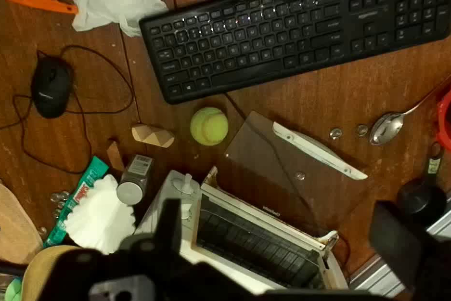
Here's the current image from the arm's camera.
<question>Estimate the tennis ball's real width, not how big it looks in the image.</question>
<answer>Roughly 6.1 cm.</answer>
